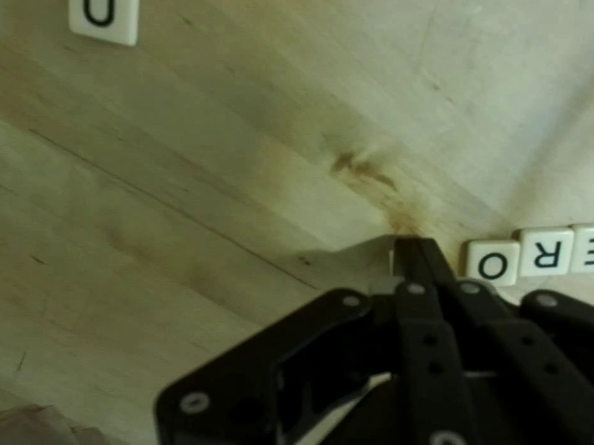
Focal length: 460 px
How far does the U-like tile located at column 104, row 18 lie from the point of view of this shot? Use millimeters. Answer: Roughly 141 mm.
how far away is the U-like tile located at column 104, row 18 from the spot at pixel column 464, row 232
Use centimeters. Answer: It's about 13.7 cm.
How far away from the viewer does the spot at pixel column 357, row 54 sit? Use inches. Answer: The spot at pixel column 357, row 54 sits about 5.7 in away.
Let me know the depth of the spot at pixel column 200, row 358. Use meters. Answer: It's 0.201 m away.
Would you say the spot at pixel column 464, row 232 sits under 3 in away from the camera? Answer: no
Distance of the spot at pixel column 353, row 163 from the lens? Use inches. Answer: Maybe 6.3 in.
